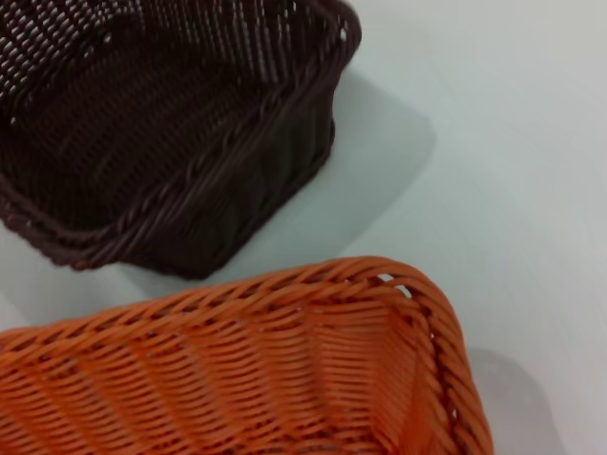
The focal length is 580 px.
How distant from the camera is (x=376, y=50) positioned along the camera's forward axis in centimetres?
41.0

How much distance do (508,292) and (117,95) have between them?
0.309 metres

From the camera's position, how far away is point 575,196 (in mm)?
317

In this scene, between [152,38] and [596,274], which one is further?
[152,38]

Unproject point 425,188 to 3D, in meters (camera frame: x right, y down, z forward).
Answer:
(0.072, -0.023, 0.343)

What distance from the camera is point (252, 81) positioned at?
0.399 metres

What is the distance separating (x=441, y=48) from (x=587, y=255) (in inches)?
6.92

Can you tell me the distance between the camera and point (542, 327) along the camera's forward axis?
0.954 ft

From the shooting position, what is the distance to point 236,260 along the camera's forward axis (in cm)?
34.7

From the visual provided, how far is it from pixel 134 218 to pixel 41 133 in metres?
0.221

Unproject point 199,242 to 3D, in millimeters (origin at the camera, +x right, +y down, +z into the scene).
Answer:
(-56, 8, 312)

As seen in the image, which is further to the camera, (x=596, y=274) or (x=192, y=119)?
(x=192, y=119)

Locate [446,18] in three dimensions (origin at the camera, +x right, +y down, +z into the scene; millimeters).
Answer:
(101, -148, 412)

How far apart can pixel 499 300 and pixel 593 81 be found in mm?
158

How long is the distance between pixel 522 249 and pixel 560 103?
4.05 inches

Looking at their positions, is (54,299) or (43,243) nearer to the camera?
(43,243)

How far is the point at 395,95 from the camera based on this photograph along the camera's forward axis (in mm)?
383

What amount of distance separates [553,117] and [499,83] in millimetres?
42

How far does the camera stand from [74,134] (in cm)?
42.3

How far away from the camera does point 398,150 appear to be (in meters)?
0.359

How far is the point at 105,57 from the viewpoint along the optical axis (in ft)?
1.500
